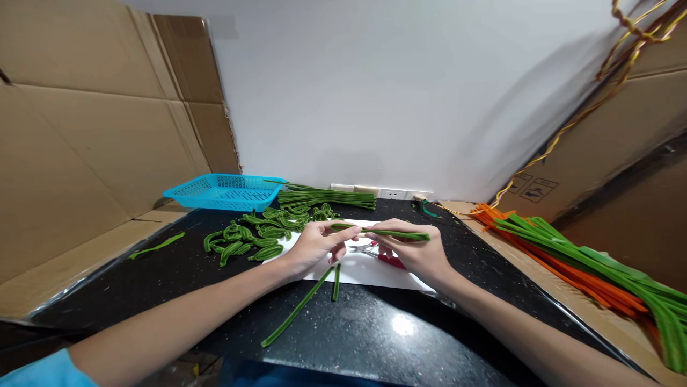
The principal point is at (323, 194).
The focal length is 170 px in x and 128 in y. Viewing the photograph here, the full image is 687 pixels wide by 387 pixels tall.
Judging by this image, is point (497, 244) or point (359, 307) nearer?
point (359, 307)

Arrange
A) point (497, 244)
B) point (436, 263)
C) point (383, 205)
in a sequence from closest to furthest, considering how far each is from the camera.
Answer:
point (436, 263) → point (497, 244) → point (383, 205)

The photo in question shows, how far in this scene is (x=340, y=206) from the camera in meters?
0.52

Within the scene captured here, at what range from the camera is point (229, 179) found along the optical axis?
59.6 centimetres

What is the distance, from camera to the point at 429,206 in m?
0.54

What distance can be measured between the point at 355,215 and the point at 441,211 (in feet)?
0.92

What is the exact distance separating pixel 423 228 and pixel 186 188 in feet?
2.05

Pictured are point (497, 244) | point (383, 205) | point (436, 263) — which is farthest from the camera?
point (383, 205)

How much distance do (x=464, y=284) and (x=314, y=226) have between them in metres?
0.22

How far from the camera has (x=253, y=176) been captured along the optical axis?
595 mm

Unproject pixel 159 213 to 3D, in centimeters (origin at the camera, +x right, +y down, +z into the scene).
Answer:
(-44.0, 6.9, 44.8)

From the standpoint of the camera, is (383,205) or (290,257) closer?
(290,257)

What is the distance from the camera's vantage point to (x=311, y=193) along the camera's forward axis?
527 mm

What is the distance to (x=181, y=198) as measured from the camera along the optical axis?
46.5cm

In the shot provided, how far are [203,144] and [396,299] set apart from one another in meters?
0.70

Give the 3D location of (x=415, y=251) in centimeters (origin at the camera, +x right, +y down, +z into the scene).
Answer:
(12.6, 10.5, 23.1)

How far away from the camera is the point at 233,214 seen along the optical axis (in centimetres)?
46.4

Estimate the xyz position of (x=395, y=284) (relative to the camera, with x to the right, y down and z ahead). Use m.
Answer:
(0.119, 0.199, 0.279)

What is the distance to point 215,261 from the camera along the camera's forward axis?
1.014 ft

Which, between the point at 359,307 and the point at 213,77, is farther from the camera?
the point at 213,77

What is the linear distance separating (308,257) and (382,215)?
0.32m

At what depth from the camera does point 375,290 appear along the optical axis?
0.27 meters

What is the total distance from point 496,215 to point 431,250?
0.36 metres
